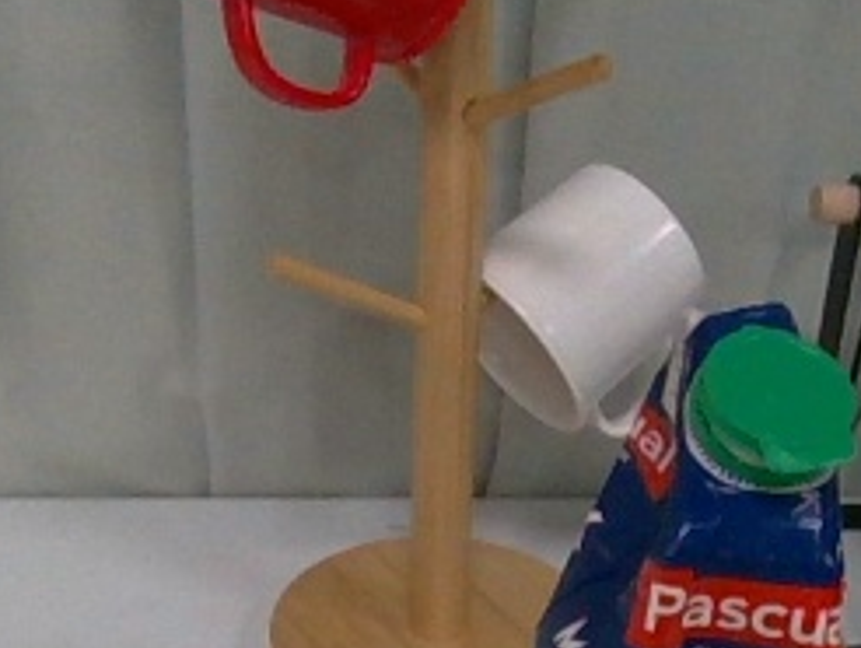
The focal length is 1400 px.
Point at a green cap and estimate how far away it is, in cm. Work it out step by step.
Pixel: (771, 397)
Edges: (691, 408), (855, 408)
Size in pixels = 855 − 691 = 164 px
Real size ≈ 3.1 cm
Depth = focal length × real size / size in pixels = 1400 × 3.1 / 164 = 26.5 cm
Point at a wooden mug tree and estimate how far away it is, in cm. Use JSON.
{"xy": [397, 639], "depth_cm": 52.4}
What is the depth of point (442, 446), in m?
0.481
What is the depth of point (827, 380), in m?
0.269
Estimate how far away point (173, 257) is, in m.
0.550
